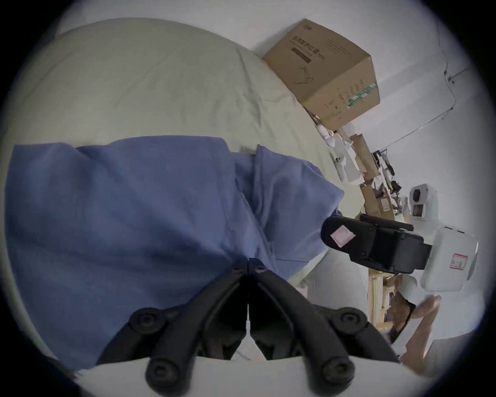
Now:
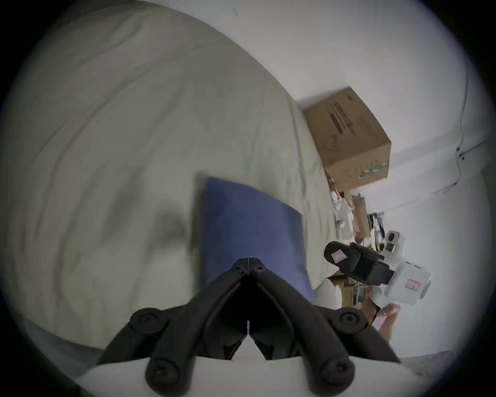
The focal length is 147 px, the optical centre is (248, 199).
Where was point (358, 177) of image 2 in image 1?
[347, 107]
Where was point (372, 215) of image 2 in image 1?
[376, 154]
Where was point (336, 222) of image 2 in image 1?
[335, 160]
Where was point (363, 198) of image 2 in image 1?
[360, 136]
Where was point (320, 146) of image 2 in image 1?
[290, 83]
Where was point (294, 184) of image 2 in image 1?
[230, 107]
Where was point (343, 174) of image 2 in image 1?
[328, 107]
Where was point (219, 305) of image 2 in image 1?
on the gripper
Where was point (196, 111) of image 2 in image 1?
out of view
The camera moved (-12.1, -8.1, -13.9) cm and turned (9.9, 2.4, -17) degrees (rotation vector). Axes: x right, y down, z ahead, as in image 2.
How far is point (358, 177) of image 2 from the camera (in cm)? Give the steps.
Match in image 1: (347, 107)
Lens distortion: too large to triangulate
Depth ≈ 92.1 cm
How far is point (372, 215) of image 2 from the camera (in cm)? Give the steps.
Match in image 1: (376, 154)
Lens distortion: too large to triangulate
Depth ≈ 205.8 cm
